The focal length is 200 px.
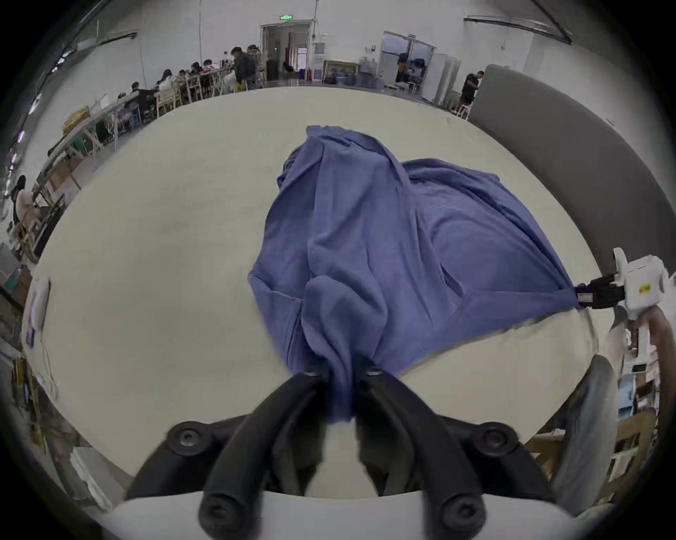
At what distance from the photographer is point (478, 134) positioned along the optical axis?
67.6cm

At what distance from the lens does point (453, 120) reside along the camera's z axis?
72.4 cm
